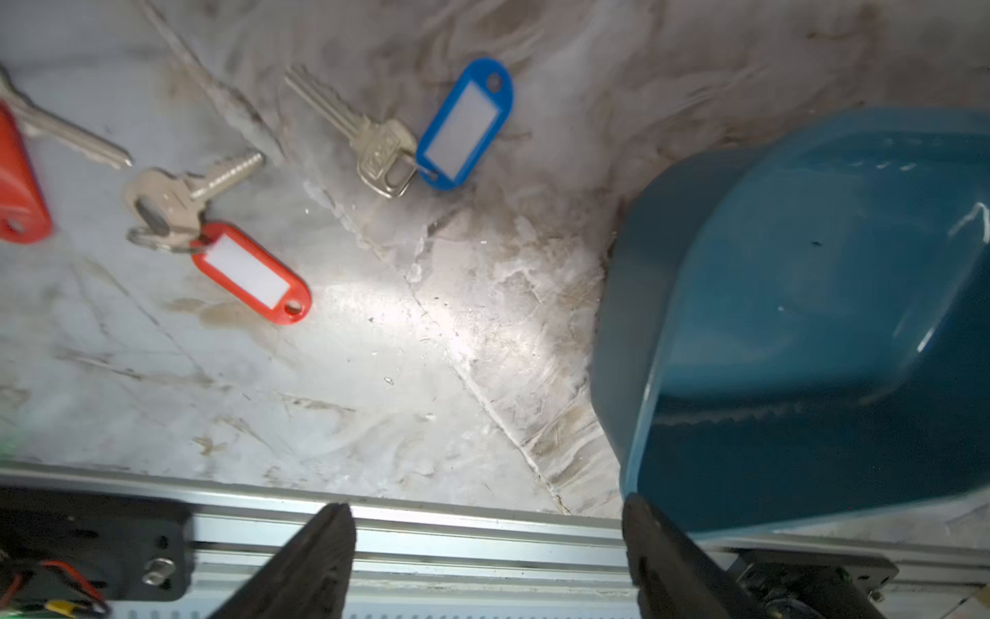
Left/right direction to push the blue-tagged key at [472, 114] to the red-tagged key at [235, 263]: left.
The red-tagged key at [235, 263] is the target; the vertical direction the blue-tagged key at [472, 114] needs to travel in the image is down.
